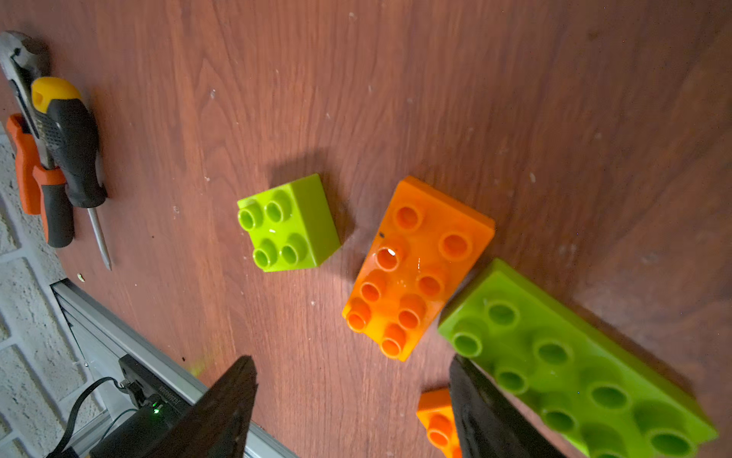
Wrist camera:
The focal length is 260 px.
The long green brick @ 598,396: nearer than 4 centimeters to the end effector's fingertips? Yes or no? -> no
